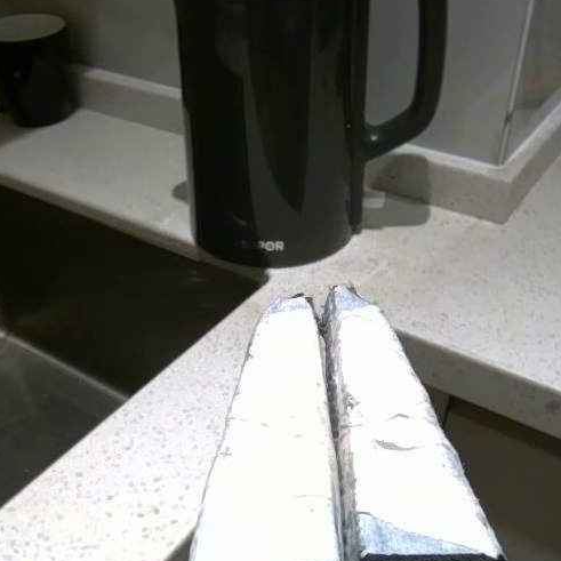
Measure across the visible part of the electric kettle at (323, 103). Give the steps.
Actual size ≈ 18.9 cm
Edge pixels: (182, 103), (438, 103)
Size in pixels = 438 - 182 = 256 px
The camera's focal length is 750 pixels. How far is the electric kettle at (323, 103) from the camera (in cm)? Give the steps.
Depth = focal length · actual size / size in pixels = 750 · 18.9 / 256 = 55.4 cm
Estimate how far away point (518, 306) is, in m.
0.554
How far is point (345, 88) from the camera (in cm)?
52.3
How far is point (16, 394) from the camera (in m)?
0.746
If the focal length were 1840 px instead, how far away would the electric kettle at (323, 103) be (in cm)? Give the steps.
Depth = focal length · actual size / size in pixels = 1840 · 18.9 / 256 = 135.8 cm
